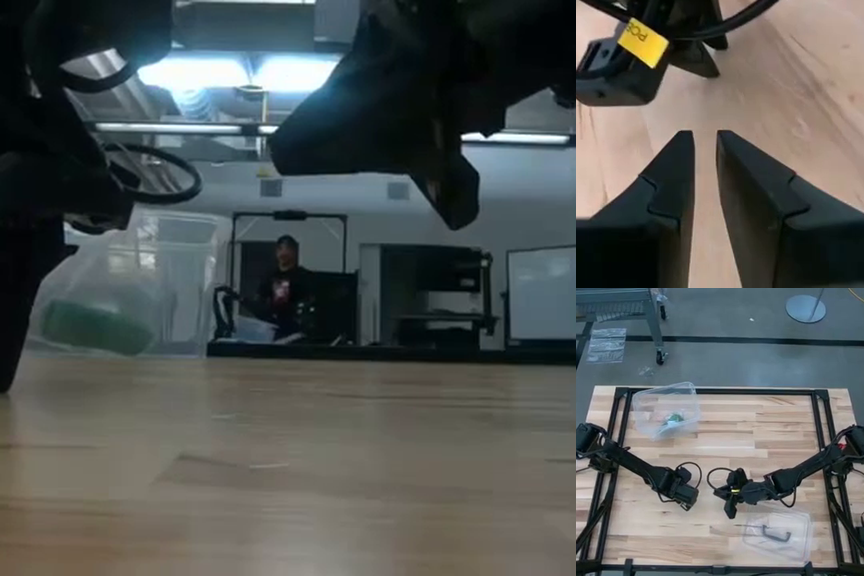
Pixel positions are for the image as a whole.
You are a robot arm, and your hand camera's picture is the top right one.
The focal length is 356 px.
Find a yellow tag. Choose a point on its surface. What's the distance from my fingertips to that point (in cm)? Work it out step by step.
Where the fingertips would meet: at (705, 153), depth ≈ 10.9 cm
Yellow tag: at (640, 39), depth ≈ 17.2 cm
Forward = object depth − fingertip depth = 17.2 − 10.9 = 6.3 cm
Right of the fingertips ≈ -2.5 cm
Down from the fingertips ≈ -4.4 cm
Distance = √(forward² + right² + down²) = √(6.3² + (-2.5)² + (-4.4)²) = 8.1 cm
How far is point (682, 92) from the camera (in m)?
0.287
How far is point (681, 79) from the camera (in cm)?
29.6
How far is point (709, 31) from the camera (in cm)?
19.7
